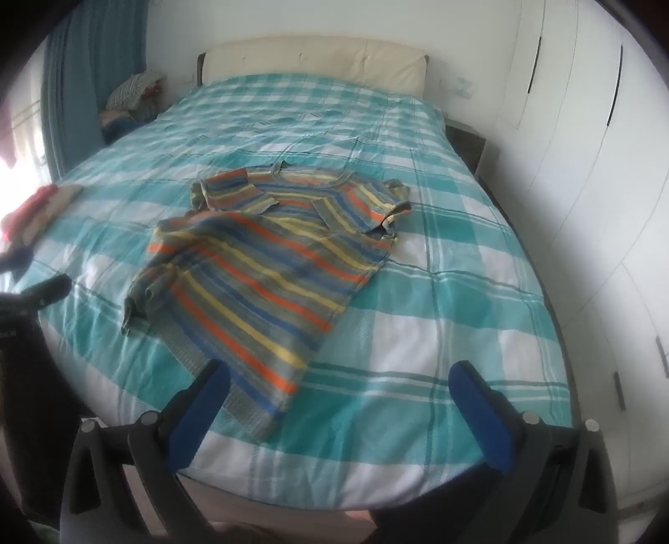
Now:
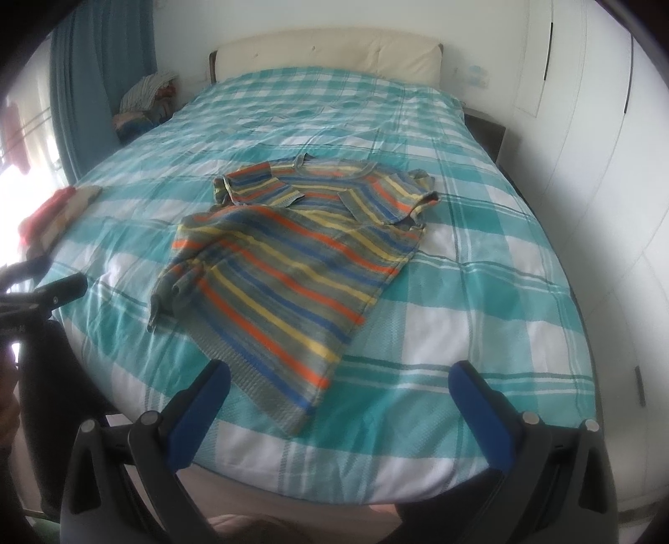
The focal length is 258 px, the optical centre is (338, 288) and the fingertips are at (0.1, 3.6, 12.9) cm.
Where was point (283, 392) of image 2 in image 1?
[252, 397]
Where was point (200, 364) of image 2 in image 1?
[172, 367]
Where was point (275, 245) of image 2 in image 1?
[248, 252]
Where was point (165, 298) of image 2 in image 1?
[139, 302]
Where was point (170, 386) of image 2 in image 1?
[142, 388]
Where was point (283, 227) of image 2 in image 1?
[256, 234]
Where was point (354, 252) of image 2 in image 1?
[324, 261]
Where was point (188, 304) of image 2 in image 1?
[161, 307]
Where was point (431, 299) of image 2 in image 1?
[400, 307]
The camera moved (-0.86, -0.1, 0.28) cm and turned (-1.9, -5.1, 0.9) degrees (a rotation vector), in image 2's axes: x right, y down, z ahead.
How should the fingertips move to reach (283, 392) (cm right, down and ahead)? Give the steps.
In image 1: (252, 397)
Lens distortion: too large to triangulate
Depth by eye ~ 22.6 cm
Right of the camera ~ -5.1 cm
Down from the camera ~ 9.9 cm
From the fingertips = (right, down, depth) - fingertips = (-5.1, 9.9, 22.6) - (0.1, 3.6, 12.9) = (-5.2, 6.3, 9.7) cm
Would the fingertips close on that exact spot? no
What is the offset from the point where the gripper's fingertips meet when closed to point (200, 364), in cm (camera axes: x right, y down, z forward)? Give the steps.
In image 1: (172, 367)
Lens distortion: too large to triangulate
Depth by eye ~ 23.7 cm
Right of the camera ~ -14.7 cm
Down from the camera ~ 8.1 cm
From the fingertips = (right, down, depth) - fingertips = (-14.7, 8.1, 23.7) - (0.1, 3.6, 12.9) = (-14.8, 4.5, 10.8) cm
Would the fingertips close on that exact spot? no
